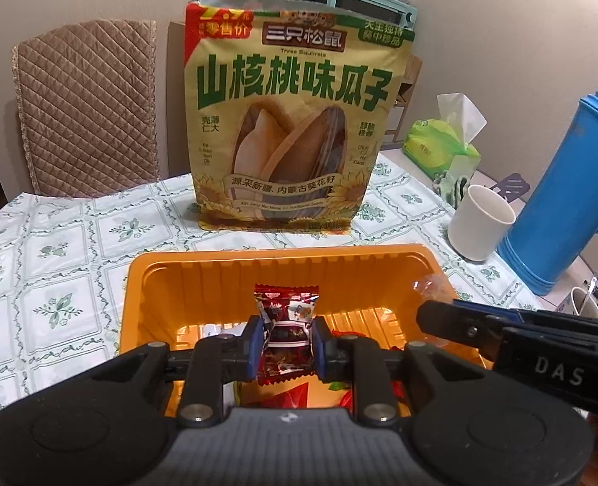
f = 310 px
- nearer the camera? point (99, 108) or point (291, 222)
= point (291, 222)
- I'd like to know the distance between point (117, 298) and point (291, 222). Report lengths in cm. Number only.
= 21.2
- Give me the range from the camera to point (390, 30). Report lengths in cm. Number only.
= 21.3
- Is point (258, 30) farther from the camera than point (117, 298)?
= No.
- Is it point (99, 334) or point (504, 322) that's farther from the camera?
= point (99, 334)
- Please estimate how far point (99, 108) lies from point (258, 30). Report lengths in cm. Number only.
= 77.2
